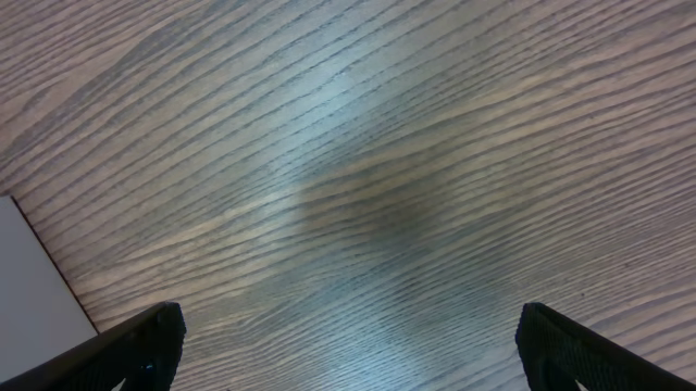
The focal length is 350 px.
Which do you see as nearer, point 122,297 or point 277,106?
point 277,106

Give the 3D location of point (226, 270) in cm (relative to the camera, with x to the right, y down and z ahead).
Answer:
(-8.0, 5.2, 23.9)

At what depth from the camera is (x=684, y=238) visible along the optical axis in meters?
0.224

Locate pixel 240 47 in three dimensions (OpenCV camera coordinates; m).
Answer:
(-0.063, -0.090, 0.214)

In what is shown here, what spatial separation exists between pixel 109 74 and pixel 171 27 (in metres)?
0.050

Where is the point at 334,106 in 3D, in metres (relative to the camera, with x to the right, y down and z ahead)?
(-0.006, -0.054, 0.218)

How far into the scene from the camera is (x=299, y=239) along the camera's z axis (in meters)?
0.233

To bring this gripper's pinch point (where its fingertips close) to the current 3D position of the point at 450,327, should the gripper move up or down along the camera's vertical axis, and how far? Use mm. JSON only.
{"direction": "down", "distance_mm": 56}

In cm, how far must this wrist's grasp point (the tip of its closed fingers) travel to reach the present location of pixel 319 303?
15.1

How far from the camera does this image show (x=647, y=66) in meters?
0.208

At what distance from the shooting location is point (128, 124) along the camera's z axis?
22.4 centimetres

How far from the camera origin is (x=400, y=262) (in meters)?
0.233

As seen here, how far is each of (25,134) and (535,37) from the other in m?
0.326

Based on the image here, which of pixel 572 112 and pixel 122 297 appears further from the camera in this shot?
pixel 122 297

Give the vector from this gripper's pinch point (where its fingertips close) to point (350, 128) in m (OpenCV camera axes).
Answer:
(0.004, -0.076, 0.125)

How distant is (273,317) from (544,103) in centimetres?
22.3

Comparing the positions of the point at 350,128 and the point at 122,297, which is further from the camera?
the point at 122,297

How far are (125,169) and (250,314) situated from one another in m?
0.127

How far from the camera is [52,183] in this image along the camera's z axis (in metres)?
0.233

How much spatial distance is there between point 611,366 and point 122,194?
0.260 m

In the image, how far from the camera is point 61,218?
0.237 metres

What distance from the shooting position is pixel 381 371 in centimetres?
24.7

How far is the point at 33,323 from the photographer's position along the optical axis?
21.0 centimetres

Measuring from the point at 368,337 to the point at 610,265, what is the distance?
0.167 meters

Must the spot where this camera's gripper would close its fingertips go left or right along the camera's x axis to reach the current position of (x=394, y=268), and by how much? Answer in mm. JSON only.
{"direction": "right", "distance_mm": 33}
